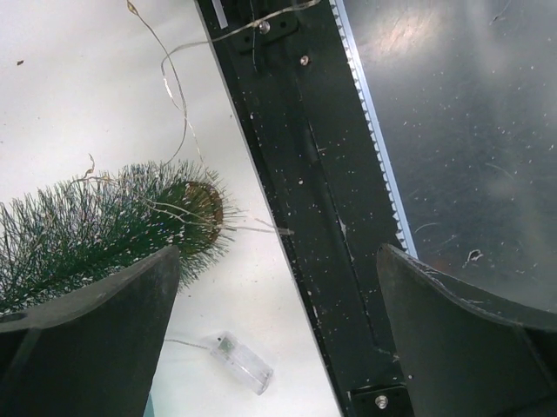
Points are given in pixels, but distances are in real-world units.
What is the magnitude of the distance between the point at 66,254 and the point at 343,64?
0.305 m

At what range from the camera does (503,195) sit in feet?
1.141

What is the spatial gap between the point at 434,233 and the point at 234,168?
9.14 inches

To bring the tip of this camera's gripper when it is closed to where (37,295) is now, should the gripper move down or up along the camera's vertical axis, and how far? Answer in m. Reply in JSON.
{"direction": "down", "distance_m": 0.036}

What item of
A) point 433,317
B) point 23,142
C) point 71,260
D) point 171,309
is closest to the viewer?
point 433,317

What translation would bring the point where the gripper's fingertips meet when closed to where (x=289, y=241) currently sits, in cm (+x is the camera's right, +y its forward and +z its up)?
(1.1, 24.5, -1.7)

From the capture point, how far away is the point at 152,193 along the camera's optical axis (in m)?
0.289

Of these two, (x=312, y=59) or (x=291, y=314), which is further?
(x=291, y=314)

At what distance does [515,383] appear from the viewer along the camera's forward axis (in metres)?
0.063

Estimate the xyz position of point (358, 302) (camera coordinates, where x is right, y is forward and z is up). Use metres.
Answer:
(0.088, 0.390, -0.106)

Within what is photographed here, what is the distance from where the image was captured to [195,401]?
449 millimetres

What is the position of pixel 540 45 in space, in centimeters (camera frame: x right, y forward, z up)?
(24.8, 32.3, 15.9)

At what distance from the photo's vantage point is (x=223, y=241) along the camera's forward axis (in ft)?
1.334

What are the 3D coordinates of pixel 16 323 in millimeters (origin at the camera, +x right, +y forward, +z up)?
(-54, 68, -23)

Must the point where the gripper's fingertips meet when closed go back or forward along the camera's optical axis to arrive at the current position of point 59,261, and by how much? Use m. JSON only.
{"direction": "forward", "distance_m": 0.076}

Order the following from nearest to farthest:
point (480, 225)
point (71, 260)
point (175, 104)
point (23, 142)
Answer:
point (71, 260) → point (480, 225) → point (175, 104) → point (23, 142)

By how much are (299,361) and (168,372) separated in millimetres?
177

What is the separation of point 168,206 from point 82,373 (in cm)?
23.0

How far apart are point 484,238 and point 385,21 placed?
0.248 metres

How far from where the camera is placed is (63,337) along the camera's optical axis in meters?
0.070

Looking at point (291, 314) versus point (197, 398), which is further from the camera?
point (197, 398)

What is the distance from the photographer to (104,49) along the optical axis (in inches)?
15.40

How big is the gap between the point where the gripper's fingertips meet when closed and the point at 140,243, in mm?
166

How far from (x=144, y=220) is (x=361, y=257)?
0.231 m

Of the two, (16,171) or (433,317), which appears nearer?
(433,317)

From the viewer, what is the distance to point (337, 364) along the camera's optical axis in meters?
0.408

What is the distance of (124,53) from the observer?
388mm
